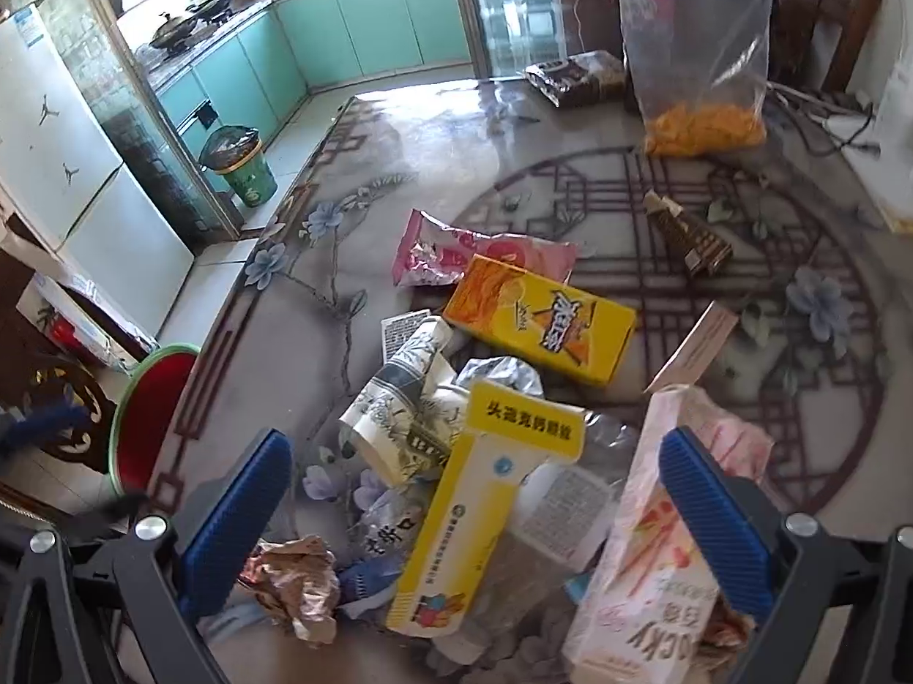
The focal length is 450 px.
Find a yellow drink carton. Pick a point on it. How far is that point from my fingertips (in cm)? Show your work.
Where the fingertips would meet: at (479, 427), depth: about 12.9 cm
Yellow drink carton: at (553, 324), depth: about 31.0 cm
Ahead = object depth - fingertip depth = 31.0 - 12.9 = 18.1 cm
Right of the fingertips: about 5.3 cm
Down from the fingertips: about -2.2 cm
Total distance = sqrt(ahead^2 + right^2 + down^2) = sqrt(18.1^2 + 5.3^2 + (-2.2)^2) = 19.0 cm
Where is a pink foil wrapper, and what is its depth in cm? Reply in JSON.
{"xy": [435, 252], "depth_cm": 41.5}
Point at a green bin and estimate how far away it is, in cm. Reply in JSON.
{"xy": [231, 153], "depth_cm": 174.9}
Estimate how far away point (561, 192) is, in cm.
45.6
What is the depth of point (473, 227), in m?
0.45
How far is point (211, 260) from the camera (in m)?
1.78
